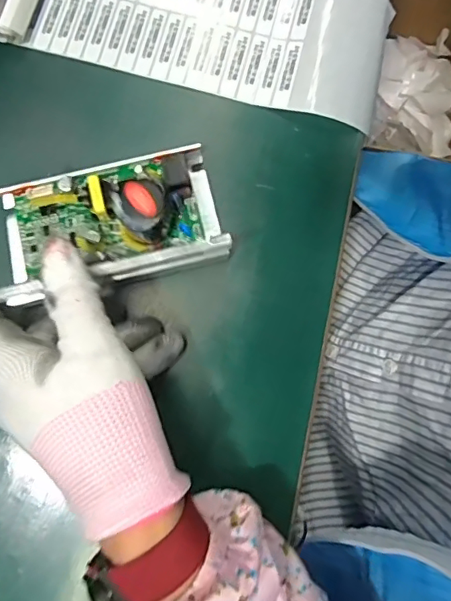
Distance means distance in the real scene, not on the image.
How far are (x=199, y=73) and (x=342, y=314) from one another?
24.9 centimetres

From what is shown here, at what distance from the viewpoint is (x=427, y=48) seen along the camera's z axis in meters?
1.014

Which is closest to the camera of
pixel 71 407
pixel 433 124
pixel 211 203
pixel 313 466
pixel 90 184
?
pixel 71 407

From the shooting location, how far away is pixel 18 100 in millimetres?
323

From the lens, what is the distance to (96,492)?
0.731 feet

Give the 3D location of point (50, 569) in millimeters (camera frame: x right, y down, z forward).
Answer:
(-100, 151, 306)

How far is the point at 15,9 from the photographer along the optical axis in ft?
1.016

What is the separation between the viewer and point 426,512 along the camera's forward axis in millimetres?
328

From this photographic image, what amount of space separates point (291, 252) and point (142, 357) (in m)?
0.113

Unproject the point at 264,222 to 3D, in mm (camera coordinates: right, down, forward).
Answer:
(24, -51, 325)

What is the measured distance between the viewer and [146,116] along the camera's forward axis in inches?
12.96

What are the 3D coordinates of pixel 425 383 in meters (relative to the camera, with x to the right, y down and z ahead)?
(0.125, 0.050, 0.339)

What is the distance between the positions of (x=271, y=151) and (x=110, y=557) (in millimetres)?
243

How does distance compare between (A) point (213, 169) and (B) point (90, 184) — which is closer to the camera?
(B) point (90, 184)

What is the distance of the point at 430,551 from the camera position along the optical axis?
0.247 metres

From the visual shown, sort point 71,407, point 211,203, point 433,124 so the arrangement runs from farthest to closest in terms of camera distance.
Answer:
point 433,124, point 211,203, point 71,407

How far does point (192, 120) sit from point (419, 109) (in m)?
0.770

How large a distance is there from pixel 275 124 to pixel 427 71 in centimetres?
79.2

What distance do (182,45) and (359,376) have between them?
0.907 feet

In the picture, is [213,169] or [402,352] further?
[402,352]

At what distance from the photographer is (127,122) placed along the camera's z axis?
1.076ft

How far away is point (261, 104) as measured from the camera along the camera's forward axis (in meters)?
0.332

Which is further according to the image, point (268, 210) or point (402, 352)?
point (402, 352)
